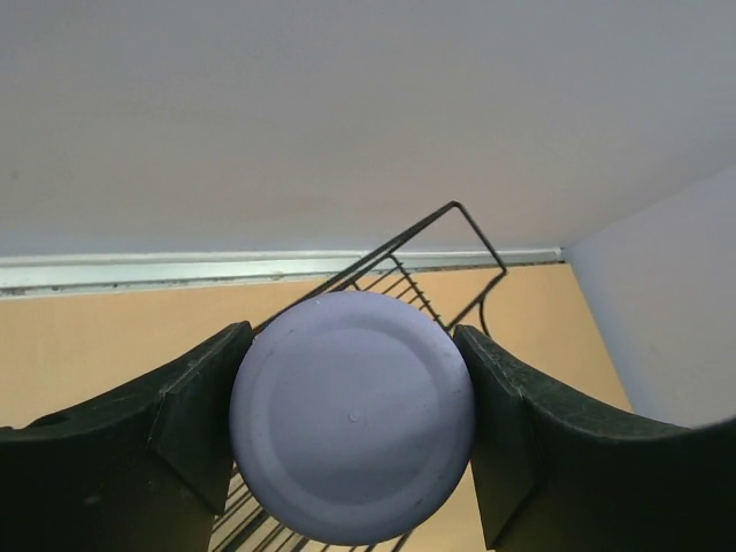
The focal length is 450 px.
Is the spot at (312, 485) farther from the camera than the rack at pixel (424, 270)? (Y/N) N
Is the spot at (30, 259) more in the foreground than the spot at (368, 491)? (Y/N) N
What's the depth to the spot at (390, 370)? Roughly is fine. 112 mm
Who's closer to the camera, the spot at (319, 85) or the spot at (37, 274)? the spot at (319, 85)
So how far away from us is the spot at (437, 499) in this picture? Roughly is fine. 106 mm
